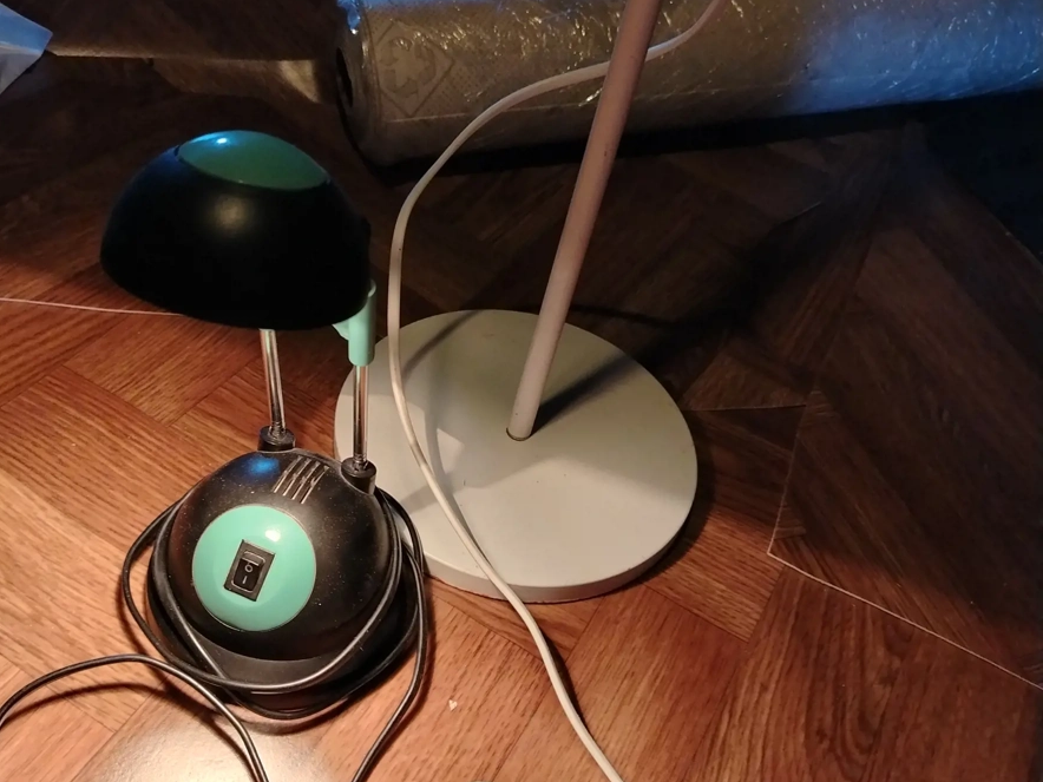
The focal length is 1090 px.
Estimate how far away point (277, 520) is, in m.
0.377
